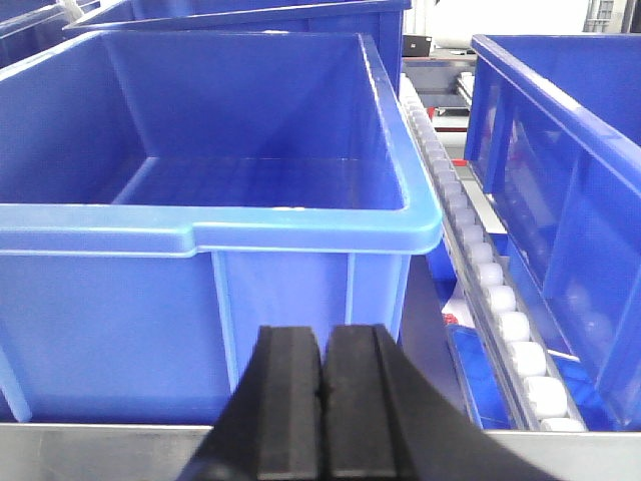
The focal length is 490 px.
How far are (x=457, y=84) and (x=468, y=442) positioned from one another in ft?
3.876

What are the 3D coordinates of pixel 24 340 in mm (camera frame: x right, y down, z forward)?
(-166, 65, 281)

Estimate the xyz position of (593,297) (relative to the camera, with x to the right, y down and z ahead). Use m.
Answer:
(0.200, 0.054, 0.367)

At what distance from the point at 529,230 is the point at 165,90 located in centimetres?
47.7

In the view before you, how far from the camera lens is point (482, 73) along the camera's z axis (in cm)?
60.4

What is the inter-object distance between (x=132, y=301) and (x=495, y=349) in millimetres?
306

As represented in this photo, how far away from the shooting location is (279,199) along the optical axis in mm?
592

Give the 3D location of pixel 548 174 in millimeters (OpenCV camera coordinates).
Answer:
(199, -43, 437)

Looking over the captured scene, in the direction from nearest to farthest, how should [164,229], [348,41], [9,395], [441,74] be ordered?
[164,229], [9,395], [348,41], [441,74]

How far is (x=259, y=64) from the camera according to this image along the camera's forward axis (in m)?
0.635

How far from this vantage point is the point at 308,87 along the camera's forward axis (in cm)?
64.7

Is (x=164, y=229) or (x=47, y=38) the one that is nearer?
(x=164, y=229)

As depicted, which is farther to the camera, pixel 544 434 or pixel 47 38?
pixel 47 38

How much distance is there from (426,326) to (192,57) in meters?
0.455

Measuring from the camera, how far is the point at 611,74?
64.1 cm

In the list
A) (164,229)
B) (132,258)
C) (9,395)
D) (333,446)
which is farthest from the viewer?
(9,395)

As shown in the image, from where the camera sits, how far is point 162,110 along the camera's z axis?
668mm

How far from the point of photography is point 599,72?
2.100 ft

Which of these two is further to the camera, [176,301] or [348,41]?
[348,41]

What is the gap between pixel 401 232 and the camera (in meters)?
0.225

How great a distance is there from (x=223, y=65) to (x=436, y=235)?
491 millimetres

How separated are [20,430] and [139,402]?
73 millimetres

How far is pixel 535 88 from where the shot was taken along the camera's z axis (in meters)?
0.429
